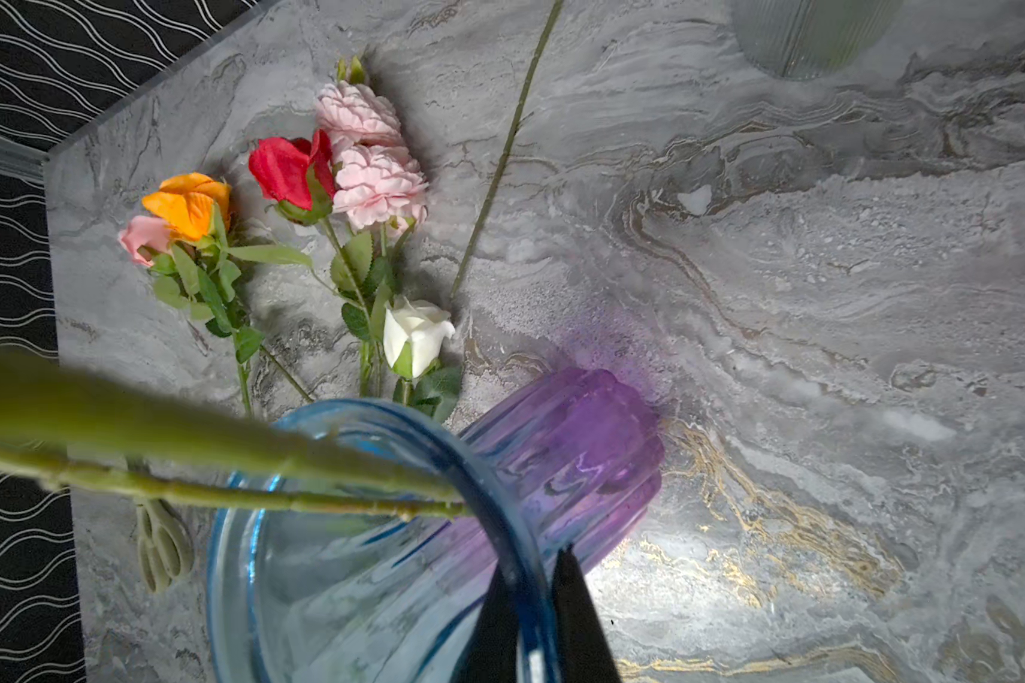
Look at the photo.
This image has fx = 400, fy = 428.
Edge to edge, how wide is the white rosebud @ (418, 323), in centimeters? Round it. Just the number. 5
